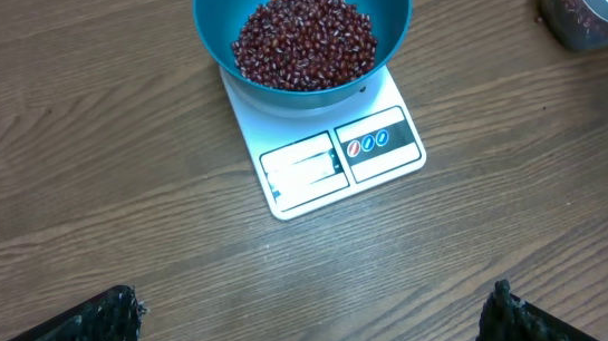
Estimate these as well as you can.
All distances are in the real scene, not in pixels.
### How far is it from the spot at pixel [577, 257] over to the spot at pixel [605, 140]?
0.13 meters

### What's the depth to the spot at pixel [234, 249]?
0.33 meters

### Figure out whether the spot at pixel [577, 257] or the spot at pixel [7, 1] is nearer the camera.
the spot at pixel [577, 257]

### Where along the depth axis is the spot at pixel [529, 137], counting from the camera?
0.35 meters

